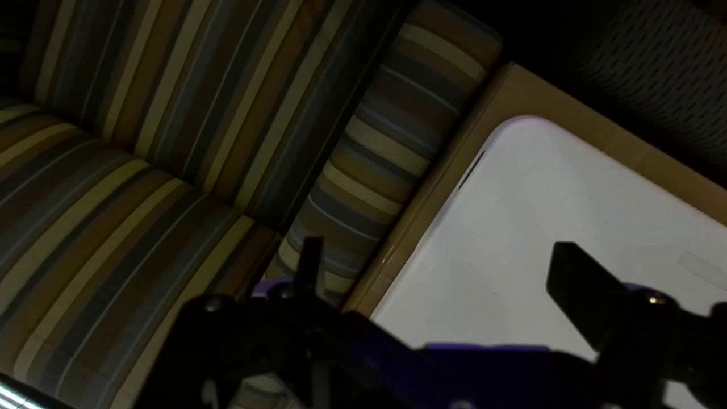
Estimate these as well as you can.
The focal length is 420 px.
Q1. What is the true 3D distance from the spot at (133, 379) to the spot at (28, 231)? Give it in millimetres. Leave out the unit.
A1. 273

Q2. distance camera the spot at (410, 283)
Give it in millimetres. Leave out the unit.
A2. 537

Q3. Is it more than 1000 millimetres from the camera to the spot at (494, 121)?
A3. No.

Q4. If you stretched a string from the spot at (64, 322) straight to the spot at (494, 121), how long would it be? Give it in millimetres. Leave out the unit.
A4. 623

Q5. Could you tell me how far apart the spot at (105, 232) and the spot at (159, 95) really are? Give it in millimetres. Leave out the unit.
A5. 283

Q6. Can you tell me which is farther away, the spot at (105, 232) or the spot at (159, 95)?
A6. spot at (159, 95)

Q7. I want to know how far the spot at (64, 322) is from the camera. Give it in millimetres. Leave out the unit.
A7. 560

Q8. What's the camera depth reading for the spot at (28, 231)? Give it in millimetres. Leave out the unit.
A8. 608

